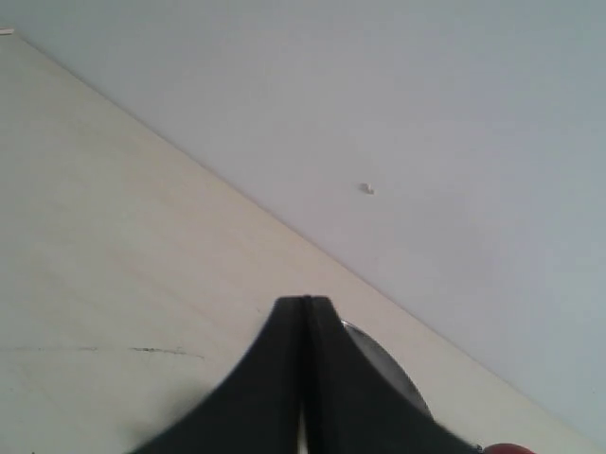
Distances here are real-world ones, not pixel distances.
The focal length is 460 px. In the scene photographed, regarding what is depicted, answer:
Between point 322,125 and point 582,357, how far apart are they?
1.831 feet

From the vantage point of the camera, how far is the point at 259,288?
1.709 feet

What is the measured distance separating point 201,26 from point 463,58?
319 millimetres

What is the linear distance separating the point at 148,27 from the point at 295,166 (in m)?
0.26

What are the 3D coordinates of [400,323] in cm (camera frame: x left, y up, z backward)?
(-14.4, -17.1, -68.3)

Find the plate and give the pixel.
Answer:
(379, 364)

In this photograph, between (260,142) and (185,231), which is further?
(260,142)

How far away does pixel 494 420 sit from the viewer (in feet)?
2.09

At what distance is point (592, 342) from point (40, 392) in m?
0.76

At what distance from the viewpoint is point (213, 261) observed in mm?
505

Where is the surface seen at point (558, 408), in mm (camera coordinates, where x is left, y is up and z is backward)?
(-433, -342, -794)

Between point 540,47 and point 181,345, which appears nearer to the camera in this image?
point 181,345

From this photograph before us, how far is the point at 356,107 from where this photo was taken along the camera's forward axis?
0.60 m

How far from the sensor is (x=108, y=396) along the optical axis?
12.27 inches

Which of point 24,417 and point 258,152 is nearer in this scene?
point 24,417

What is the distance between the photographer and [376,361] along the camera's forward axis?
0.54 meters

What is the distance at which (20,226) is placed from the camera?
37.5 centimetres

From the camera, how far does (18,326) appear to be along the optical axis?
12.18 inches
